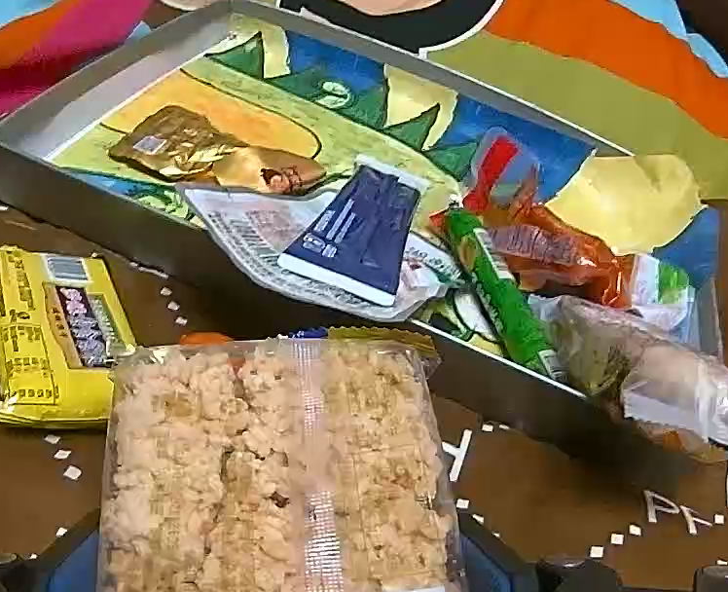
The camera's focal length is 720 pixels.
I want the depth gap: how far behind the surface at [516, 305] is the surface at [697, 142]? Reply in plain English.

About 19 cm further away.

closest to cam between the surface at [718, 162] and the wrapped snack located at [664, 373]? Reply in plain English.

The wrapped snack located at [664, 373], by the look of it.

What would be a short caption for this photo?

Packaged snacks in and around a colorful tray

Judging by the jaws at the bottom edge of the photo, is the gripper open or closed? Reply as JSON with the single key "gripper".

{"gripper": "open"}

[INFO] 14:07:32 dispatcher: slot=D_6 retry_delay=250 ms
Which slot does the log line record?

The log line records slot D_6.

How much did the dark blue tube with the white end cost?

The photo can't show what the tube cost, so I can't tell.

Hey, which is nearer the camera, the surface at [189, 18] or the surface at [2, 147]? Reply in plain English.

It's the surface at [2, 147].

